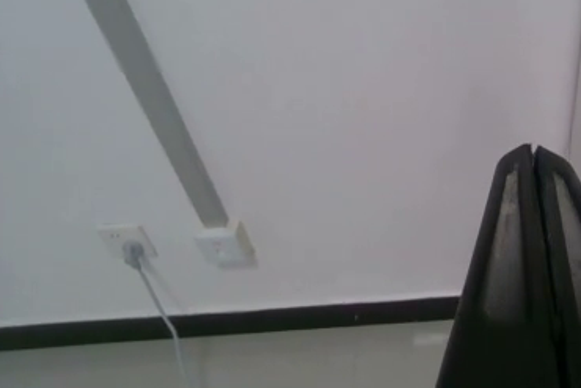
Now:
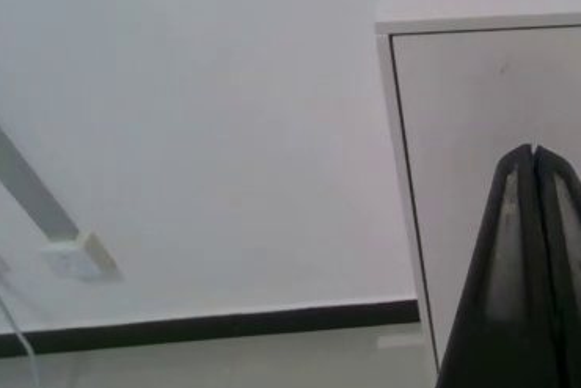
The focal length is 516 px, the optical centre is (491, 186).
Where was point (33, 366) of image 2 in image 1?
[177, 349]
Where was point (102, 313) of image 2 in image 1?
[235, 299]
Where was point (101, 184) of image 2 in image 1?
[262, 173]
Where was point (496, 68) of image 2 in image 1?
out of view
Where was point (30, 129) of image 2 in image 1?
[209, 119]
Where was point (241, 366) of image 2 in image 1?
[365, 354]
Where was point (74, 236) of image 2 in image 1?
[225, 223]
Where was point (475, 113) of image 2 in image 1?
out of view
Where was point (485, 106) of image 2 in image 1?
out of view
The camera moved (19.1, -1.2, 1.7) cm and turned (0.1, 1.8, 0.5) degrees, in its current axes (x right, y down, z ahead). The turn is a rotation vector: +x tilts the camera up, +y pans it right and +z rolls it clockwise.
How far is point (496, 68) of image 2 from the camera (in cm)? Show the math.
In image 1: out of view, so can't triangulate
Depth ≈ 36.0 cm
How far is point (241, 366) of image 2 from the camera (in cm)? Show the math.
In image 1: (365, 354)
Lens distortion: small
Without the rotation = (365, 354) rotated by (-0.1, -1.8, -0.5) degrees = (349, 358)
Shift in x = 349 - 241 = 108 px
Pixels from centre = 349 - 491 = -142 px
Depth = (focal length * move right - pixels from centre * move ahead) / shift = (516 * 19.1 - (-142) * 1.7) / 108 = (9855.6 - (-241.4)) / 108 = 10097 / 108 = 93.5 cm
